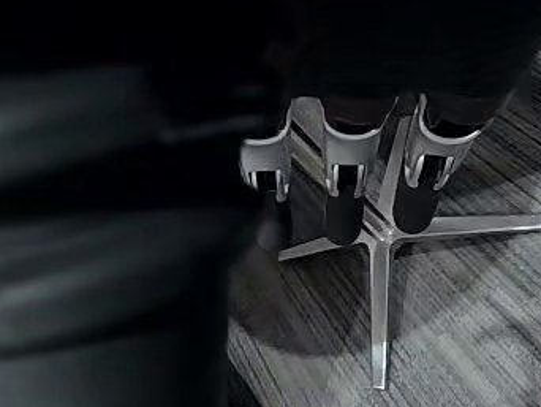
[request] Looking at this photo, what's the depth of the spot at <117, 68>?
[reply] 50 mm
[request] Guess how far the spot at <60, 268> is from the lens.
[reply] 49 mm
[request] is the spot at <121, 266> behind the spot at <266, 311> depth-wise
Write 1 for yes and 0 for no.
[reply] 0
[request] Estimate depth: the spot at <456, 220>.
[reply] 683 mm
